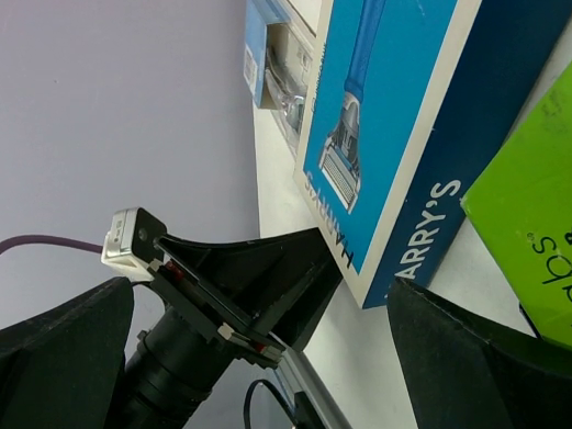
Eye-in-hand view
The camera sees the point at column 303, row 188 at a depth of 0.280 metres.
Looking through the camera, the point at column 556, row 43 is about 0.143 metres away.
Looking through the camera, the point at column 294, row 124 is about 0.350 metres away.
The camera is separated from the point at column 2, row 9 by 0.445 metres.
